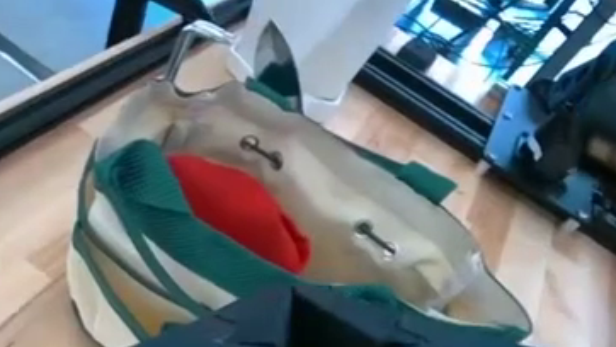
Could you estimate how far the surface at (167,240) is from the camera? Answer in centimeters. About 19.2 cm.
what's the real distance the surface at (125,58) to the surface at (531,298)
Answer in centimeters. About 41.8 cm.
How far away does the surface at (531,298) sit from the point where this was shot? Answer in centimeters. About 50.7 cm.
